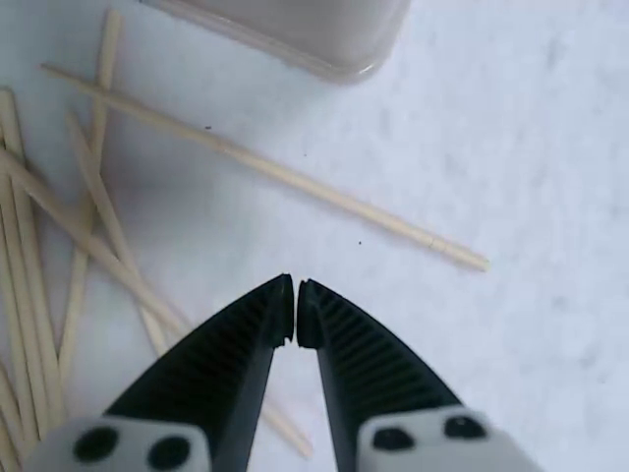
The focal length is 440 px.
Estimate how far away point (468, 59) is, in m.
0.174
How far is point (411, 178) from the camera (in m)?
0.178
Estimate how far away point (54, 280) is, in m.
0.188
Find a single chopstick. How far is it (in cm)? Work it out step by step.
Position in the image: (265, 167)
Endpoints: (43, 66), (489, 267)
Size in the image = √((489 − 43)² + (267 − 66)²) = 489 px
True size ≈ 20.0 cm
Distance = focal length × true size / size in the image = 440 × 20.0 / 489 = 18.0 cm
